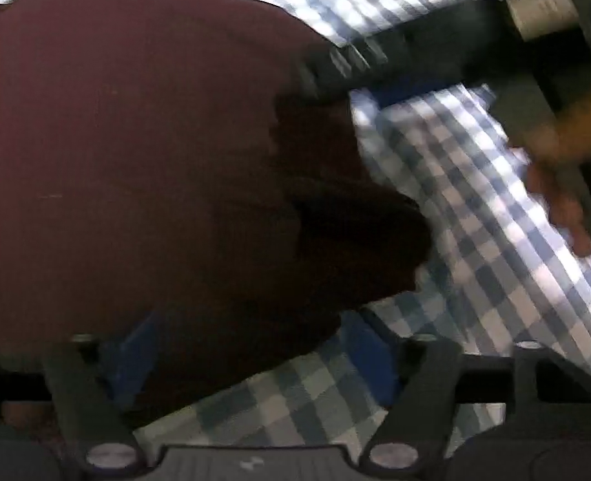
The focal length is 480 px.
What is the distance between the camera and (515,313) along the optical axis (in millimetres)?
313

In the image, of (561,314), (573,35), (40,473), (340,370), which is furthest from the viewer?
(561,314)

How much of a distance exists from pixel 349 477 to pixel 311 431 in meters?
0.200

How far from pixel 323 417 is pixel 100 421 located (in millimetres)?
199

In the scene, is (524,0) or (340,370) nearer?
(524,0)

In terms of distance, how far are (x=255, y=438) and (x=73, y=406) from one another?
0.610 ft

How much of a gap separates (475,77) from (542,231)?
191 mm

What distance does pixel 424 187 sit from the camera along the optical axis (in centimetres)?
34.7

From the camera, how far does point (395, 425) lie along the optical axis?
71 millimetres

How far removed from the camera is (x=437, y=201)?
34.3 centimetres

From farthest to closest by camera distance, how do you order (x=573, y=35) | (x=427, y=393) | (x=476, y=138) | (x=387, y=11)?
(x=387, y=11) > (x=476, y=138) > (x=573, y=35) > (x=427, y=393)

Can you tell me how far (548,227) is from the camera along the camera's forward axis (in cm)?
35.3

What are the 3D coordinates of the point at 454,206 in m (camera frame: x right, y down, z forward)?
(0.118, -0.023, 0.344)

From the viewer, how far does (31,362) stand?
8.8cm

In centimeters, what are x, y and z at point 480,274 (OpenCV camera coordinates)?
(13.0, 2.5, 32.2)

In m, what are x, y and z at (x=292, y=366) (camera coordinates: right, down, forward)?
(-0.001, 0.070, 0.260)

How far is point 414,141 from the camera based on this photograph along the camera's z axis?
14.36 inches

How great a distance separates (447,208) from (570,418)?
0.288 metres

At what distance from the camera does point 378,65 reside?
0.670 ft

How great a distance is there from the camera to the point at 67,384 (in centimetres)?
7.9

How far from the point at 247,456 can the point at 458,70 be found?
0.193 m

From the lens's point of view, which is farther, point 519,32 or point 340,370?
point 340,370

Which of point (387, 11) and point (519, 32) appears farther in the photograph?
point (387, 11)
